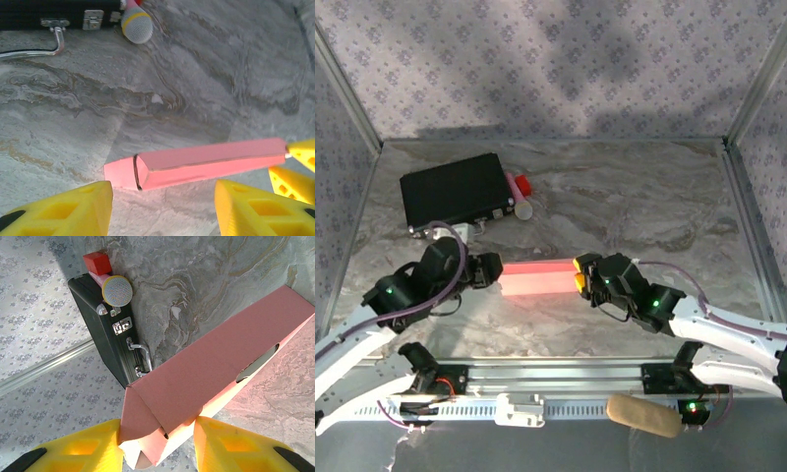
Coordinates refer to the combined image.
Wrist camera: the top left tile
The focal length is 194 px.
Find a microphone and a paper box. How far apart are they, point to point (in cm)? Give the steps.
Microphone: pixel (137, 27), depth ≈ 30.7 cm
Paper box: pixel (207, 163), depth ≈ 16.7 cm
Gap across the image ≈ 19.9 cm
Depth gap = 30.7 − 16.7 = 14.0 cm
Total distance = √(gap across the image² + depth gap²) = √(19.9² + 14.0²) = 24.3 cm
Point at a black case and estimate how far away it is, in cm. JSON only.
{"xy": [50, 7], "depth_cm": 23.7}
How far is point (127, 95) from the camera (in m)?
0.31
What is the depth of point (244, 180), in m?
0.37
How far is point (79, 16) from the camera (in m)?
0.27
